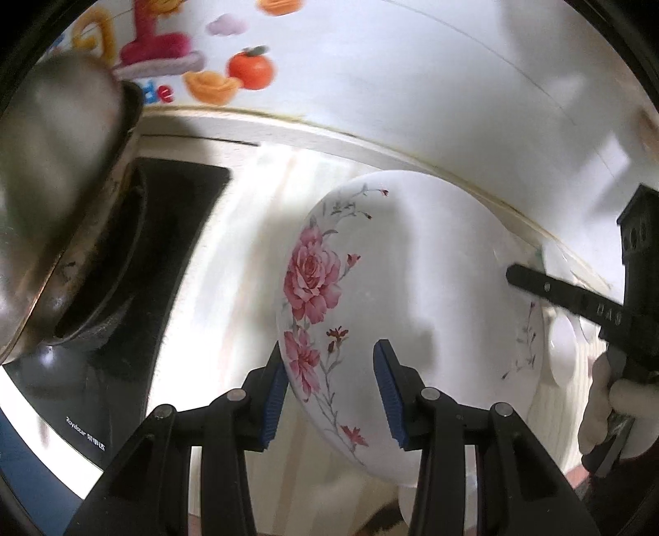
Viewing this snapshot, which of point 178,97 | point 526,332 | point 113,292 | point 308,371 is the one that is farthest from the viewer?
point 178,97

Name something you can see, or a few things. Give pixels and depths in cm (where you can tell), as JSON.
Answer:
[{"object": "fruit sticker", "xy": [246, 69], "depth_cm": 23.0}, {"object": "white dish", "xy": [562, 351]}, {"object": "black stove", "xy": [164, 215], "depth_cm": 24.2}]

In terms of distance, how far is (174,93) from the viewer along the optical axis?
253mm

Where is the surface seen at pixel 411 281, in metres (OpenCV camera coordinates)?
(0.048, 0.001, 0.144)

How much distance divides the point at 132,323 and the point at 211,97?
0.322m

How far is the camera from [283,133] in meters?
0.304

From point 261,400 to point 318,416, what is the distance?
0.125ft

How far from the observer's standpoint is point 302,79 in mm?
244

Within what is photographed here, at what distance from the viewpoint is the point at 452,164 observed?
12.69 inches

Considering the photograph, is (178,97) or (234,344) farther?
(178,97)

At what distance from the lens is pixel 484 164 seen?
30.3 cm

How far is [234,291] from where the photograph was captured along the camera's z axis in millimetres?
234

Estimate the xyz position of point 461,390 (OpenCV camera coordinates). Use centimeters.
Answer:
(8.2, 7.0, 13.2)

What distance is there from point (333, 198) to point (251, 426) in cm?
11.0

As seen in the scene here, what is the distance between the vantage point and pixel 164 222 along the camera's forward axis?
0.784 feet

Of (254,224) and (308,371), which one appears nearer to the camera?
(308,371)

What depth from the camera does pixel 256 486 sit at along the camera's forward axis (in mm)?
172

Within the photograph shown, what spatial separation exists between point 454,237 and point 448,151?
24.1 cm
